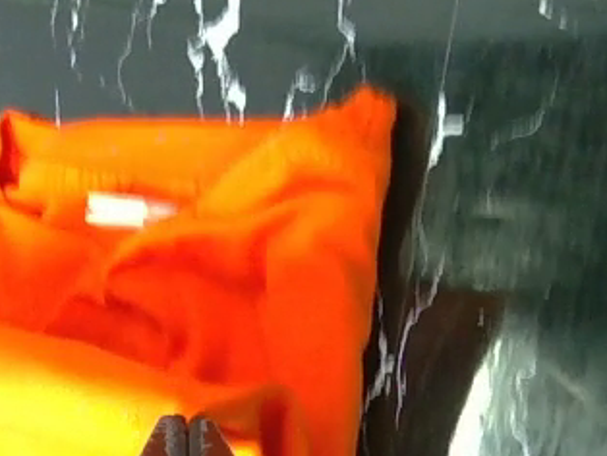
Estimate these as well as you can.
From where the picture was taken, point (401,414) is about 8 in away.
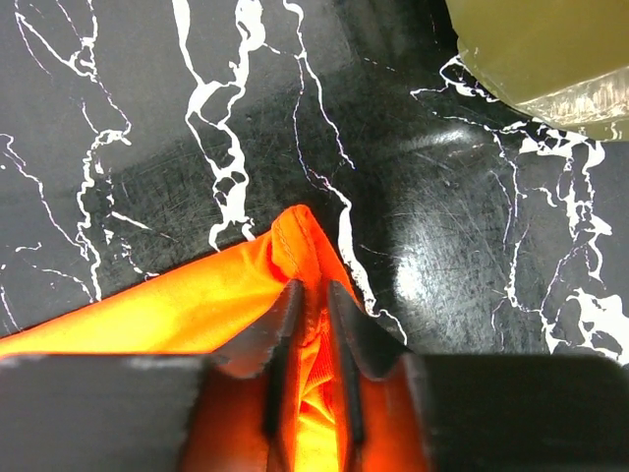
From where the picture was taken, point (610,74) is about 4 in away.
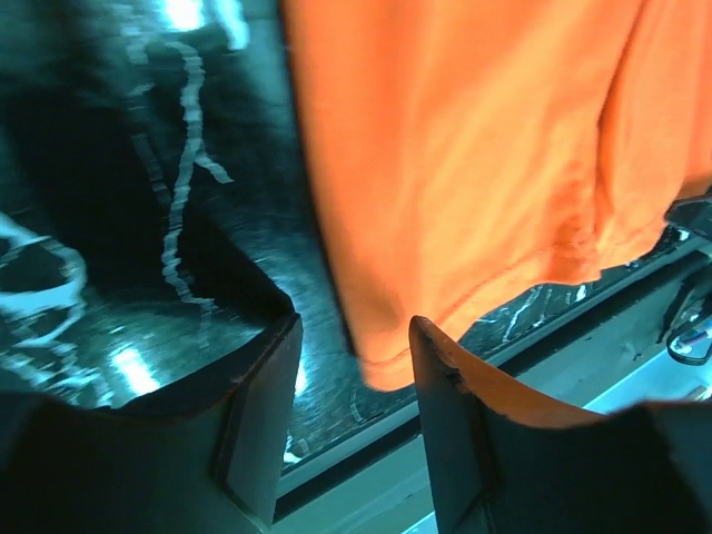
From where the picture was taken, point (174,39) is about 4 in away.
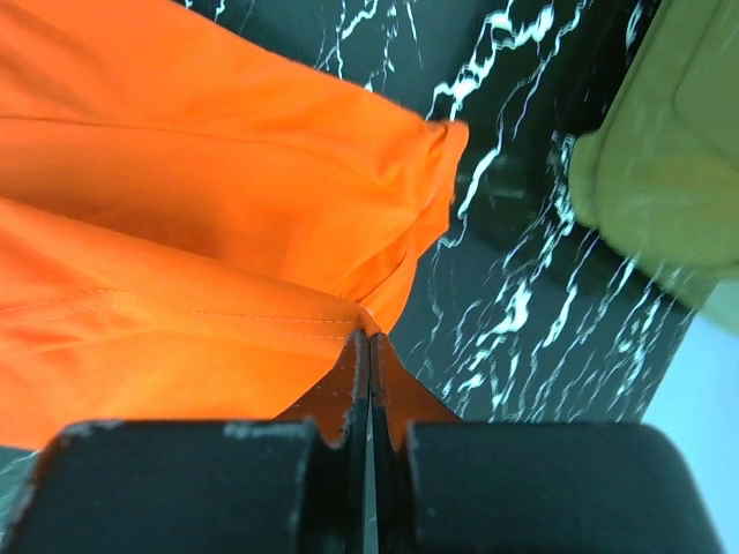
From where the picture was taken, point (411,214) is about 10 in away.
